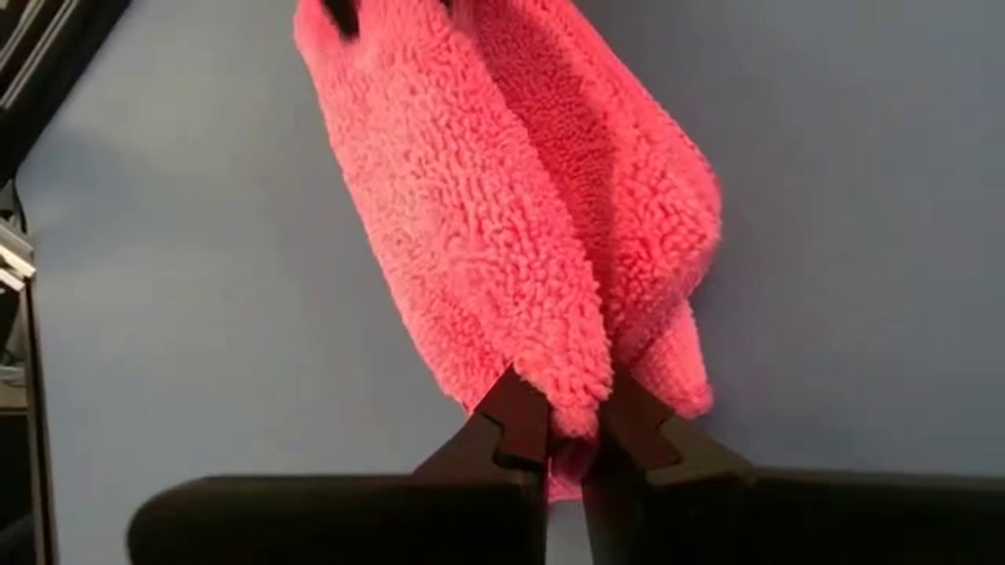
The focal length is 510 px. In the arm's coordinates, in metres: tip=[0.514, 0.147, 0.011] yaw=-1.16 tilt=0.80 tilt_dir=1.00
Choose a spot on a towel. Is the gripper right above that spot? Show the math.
Towel: at (503, 220)
Spot straight below the gripper: (554, 371)
Gap right in the image ≈ 0.000 m
Gap up in the image ≈ 0.027 m
Image right, in the arm's axes = (cos(yaw), sin(yaw)) = (cos(-1.16), sin(-1.16)) = (0.399, -0.917)
Image up, in the arm's axes = (-sin(yaw), cos(yaw)) = (0.917, 0.399)
Move = gap right * image right + gap up * image up = 0.000 * (0.399, -0.917) + 0.027 * (0.917, 0.399) = (0.025, 0.011) m
Target = tip + move = (0.514, 0.147) + (0.025, 0.011) = (0.539, 0.158) m
Distance to move = sqrt(0.025^2 + 0.011^2) = 0.027 m
Lined up (within 0.02 m)? 0.027 >= 0.02, so no
